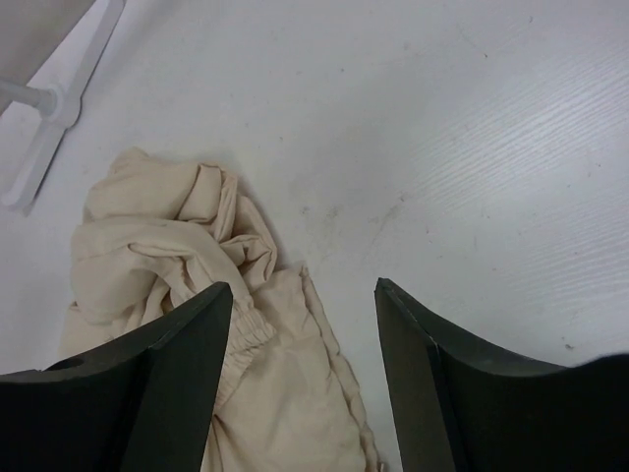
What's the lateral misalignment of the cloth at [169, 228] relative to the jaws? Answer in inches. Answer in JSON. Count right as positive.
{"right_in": -5.1}
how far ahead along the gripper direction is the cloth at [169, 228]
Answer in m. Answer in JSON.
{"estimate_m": 0.155}
